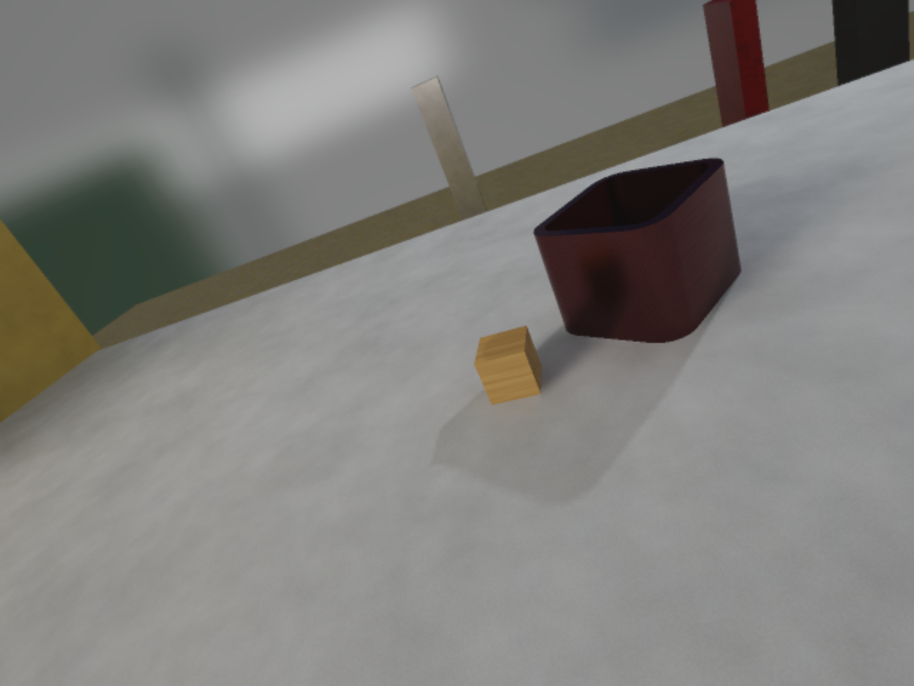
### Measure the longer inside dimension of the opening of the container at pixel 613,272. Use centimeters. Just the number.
7.8

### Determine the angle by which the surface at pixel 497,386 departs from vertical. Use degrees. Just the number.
0

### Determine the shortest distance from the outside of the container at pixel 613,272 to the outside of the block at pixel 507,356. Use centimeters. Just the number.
3.3

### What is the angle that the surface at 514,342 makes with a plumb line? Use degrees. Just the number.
90

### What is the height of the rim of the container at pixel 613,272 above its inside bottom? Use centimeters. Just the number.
5.9

